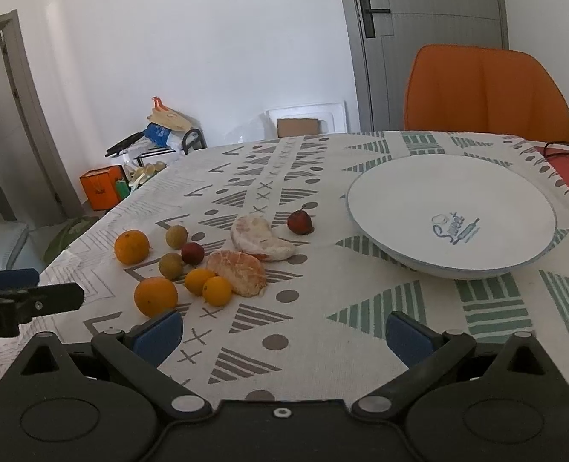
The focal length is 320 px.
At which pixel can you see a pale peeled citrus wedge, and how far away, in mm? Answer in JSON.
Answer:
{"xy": [261, 240], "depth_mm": 309}

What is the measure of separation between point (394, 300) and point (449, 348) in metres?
0.162

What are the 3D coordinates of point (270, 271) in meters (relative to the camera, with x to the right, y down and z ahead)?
(-0.013, 0.037, 0.291)

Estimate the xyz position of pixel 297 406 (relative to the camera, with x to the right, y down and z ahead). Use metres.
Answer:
(0.003, 0.034, 0.056)

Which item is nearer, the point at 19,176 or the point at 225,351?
the point at 225,351

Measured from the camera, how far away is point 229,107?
1851 millimetres

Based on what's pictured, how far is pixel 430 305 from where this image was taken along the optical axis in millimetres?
219

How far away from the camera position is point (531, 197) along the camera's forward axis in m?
0.250

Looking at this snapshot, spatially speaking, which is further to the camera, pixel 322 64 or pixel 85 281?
pixel 322 64

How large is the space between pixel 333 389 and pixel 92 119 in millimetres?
2712

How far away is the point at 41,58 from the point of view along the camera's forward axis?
1.745 m

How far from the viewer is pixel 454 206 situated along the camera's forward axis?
30.7cm

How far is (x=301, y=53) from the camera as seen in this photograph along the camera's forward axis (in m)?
1.560

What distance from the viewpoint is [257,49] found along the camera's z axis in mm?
1603

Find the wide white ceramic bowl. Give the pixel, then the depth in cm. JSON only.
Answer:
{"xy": [401, 193], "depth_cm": 32.9}

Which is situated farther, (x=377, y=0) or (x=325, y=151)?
(x=377, y=0)

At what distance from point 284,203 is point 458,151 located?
28.0 centimetres

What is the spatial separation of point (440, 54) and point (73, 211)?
2.944 meters

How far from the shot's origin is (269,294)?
26.5 cm

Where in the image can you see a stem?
[302, 208]

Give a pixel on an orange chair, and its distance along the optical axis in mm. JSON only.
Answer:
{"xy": [486, 91], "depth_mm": 651}
